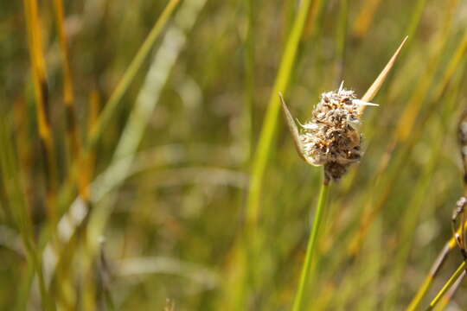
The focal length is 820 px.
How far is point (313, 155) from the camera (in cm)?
17.9
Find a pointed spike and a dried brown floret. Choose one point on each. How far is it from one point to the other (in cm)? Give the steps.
Pointed spike: pixel (382, 75), depth ≈ 17.4 cm
Dried brown floret: pixel (334, 132), depth ≈ 17.5 cm
Difference in the image plane ≈ 1.6 cm
Depth difference = 17.5 - 17.4 = 0.1 cm
Straight-line distance = √(difference in the image plane² + depth difference²) = √(1.6² + 0.1²) = 1.6 cm
